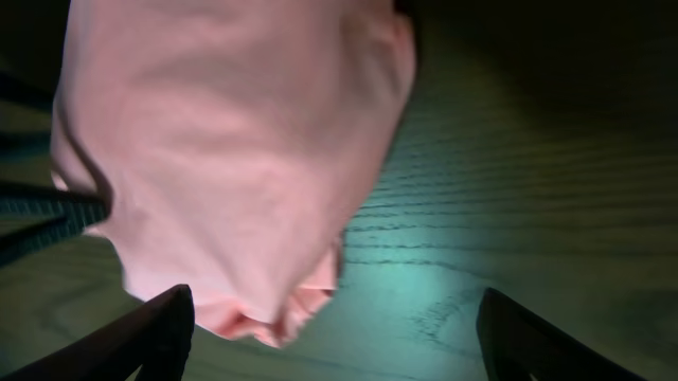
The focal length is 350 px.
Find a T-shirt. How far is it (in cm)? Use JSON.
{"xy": [233, 138], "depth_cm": 15.1}
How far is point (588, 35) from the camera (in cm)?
13.0
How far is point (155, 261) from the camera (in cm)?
17.9
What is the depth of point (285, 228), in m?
0.161
